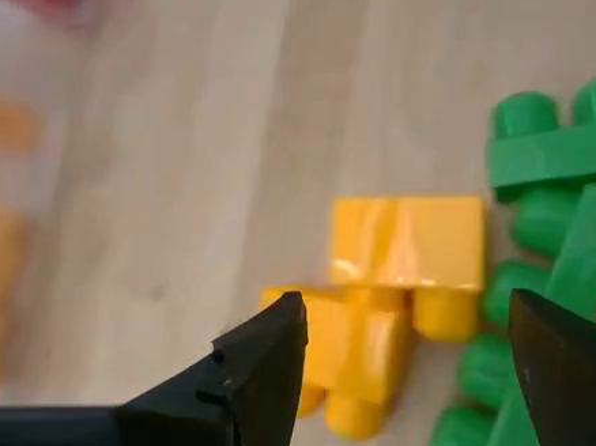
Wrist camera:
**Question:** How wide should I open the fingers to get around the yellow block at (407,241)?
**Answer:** 3.6 centimeters

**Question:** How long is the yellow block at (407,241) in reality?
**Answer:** 6.1 centimeters

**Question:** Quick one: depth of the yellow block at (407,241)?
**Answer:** 17.4 centimeters

